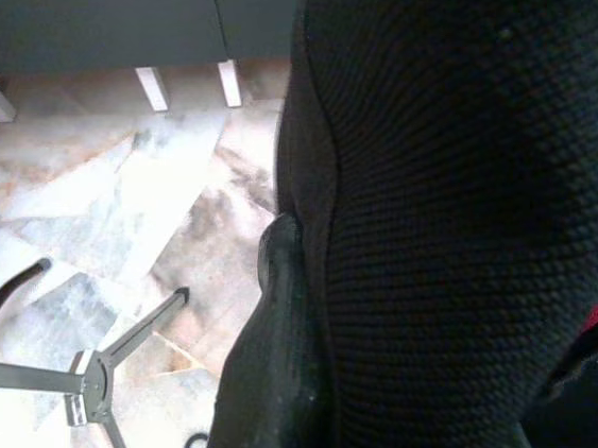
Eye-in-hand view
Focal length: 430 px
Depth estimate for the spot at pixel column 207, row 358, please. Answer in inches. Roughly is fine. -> 29 in
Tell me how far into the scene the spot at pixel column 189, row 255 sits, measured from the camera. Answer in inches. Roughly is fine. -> 33 in
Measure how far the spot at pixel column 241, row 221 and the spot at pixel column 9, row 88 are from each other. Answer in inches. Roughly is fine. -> 29 in
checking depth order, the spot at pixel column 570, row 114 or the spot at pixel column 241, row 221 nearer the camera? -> the spot at pixel column 570, row 114
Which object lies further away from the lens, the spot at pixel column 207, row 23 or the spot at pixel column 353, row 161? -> the spot at pixel column 207, row 23
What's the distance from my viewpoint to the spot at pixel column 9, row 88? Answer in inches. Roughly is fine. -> 44 in
